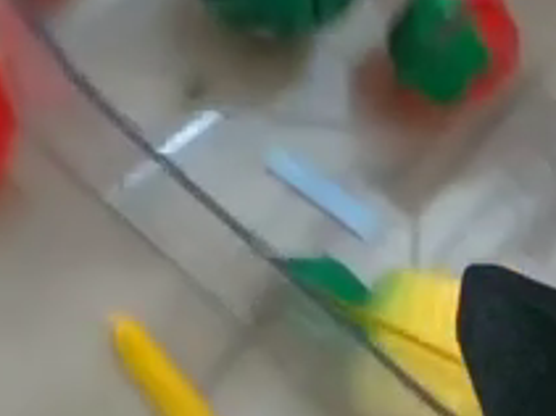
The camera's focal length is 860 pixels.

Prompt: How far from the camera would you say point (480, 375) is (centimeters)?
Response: 10.9cm

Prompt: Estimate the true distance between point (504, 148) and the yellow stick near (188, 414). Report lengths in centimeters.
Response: 15.3cm

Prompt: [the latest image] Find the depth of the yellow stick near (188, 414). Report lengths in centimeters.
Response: 26.1cm

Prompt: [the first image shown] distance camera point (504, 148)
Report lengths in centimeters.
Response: 32.9cm

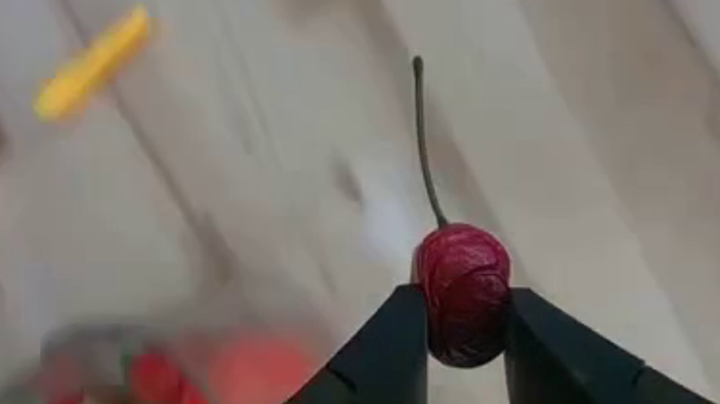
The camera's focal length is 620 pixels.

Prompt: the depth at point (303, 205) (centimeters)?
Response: 26.7cm

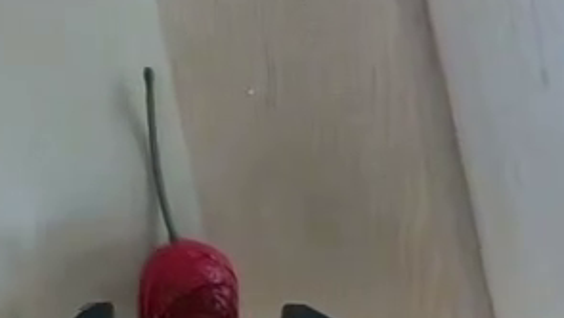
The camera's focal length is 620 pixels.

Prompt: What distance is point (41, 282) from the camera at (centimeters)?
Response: 11.1cm

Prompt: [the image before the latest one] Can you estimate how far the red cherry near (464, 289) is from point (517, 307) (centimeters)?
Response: 1.0cm

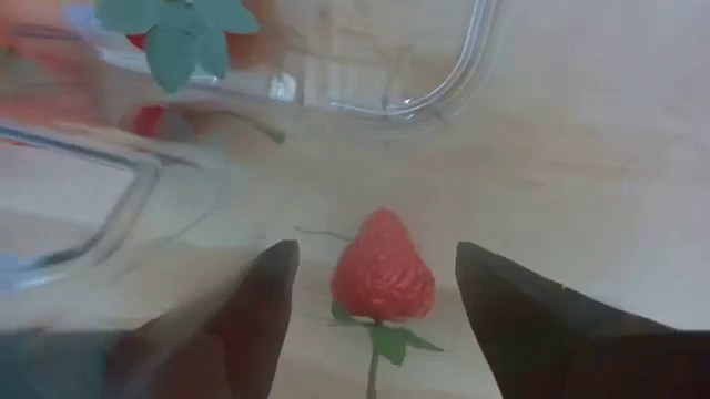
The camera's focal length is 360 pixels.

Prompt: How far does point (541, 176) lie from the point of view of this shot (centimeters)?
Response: 10.8cm

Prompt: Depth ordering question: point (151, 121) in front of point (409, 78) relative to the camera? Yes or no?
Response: no

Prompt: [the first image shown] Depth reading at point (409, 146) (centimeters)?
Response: 31.7cm

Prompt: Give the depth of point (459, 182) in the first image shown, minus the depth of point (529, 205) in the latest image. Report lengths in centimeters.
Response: 20.8cm

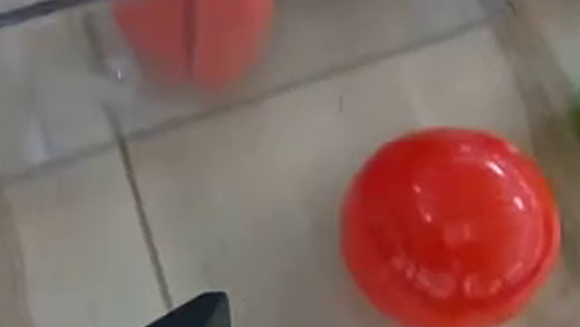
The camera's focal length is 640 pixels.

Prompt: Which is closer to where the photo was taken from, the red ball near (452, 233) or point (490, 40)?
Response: the red ball near (452, 233)

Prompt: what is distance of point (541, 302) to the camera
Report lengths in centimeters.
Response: 18.0cm

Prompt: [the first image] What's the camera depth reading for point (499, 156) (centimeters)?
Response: 32.7cm

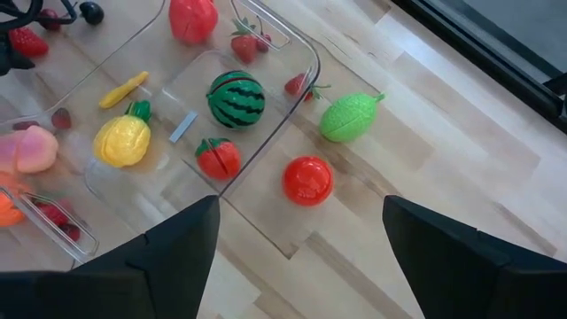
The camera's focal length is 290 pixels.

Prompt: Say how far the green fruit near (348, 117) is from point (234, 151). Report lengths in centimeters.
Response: 12.8cm

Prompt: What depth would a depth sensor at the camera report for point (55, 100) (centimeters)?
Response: 34.0cm

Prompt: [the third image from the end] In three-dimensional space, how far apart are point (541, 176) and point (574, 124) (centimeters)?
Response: 1.7cm

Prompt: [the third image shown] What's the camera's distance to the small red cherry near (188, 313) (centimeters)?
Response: 10.4cm

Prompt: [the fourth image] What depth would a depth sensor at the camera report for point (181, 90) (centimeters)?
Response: 12.7cm

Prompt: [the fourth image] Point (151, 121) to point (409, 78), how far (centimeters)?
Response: 9.6cm

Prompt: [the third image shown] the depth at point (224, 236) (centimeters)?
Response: 11.8cm

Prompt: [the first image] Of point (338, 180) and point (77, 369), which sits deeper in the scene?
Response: point (338, 180)

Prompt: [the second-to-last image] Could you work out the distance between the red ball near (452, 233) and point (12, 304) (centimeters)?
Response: 11.7cm

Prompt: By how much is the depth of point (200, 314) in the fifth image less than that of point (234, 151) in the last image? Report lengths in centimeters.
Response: 20.5cm

